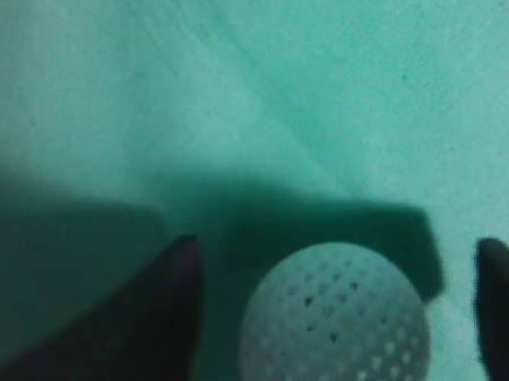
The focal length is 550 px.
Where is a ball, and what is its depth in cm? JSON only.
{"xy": [336, 327], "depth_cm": 11.5}
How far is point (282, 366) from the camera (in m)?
0.117
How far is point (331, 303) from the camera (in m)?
0.117
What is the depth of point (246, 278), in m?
0.151
